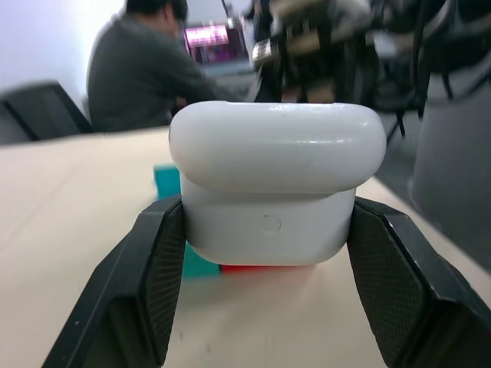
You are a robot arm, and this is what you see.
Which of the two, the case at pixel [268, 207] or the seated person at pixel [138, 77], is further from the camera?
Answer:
The seated person
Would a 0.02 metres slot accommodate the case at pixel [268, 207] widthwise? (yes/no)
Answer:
No
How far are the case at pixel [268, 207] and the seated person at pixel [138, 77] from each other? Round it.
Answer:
~94 centimetres
